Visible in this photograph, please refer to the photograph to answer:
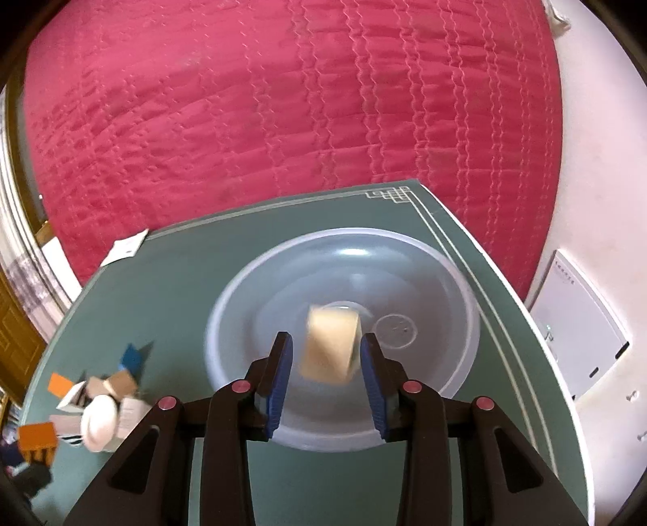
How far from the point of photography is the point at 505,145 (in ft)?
1.312

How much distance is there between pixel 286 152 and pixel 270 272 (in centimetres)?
30.1

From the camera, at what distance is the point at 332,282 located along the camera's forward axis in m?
0.263

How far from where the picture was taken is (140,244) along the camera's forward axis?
47.2cm

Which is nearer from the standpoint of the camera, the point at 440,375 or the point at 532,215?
the point at 440,375

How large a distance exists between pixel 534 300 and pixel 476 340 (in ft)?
2.770

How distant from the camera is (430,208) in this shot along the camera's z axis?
0.362 metres

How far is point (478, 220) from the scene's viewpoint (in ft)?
1.696

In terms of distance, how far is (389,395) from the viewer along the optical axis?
0.077 m

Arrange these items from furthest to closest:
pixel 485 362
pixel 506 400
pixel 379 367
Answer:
pixel 485 362 → pixel 506 400 → pixel 379 367

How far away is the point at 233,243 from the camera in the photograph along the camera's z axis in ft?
1.231

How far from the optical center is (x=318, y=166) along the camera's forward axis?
46.4 centimetres

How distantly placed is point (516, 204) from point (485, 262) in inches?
16.49

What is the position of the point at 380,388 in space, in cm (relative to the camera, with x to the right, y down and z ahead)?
(2.0, 4.1, 8.2)

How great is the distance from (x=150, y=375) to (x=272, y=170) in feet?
1.379

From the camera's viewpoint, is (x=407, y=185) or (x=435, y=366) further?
(x=407, y=185)

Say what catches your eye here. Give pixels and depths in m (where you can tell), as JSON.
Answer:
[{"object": "blurred beige block", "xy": [332, 348], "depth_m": 0.113}, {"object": "clear plastic bowl", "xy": [344, 267]}, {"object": "white box", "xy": [582, 336]}]

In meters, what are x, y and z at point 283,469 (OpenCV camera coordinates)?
(-0.028, 0.133, 0.130)
